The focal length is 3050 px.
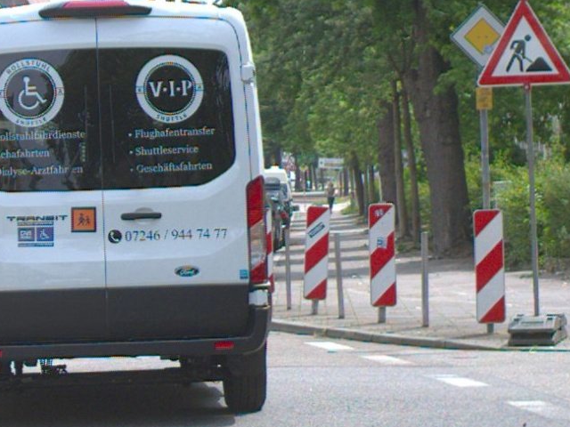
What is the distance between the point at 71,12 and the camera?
57.3ft

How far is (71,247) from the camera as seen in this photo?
56.9 feet

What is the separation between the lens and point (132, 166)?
685 inches

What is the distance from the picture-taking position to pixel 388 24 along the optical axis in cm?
6504

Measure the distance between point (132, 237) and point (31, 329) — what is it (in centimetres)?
84

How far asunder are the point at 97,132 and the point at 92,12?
2.22 ft

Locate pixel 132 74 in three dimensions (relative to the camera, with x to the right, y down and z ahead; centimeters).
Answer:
(-88, -79, 1748)

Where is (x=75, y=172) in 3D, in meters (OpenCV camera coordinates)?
(-1.20, -0.23, 17.40)

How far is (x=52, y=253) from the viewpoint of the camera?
17.3 meters

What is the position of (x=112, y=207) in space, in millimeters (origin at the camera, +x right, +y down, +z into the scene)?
(-974, -32, 17266)

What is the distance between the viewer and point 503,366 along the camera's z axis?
23084 mm

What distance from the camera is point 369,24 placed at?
6623 centimetres

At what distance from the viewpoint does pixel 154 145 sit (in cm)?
1740

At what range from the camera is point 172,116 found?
57.2 feet
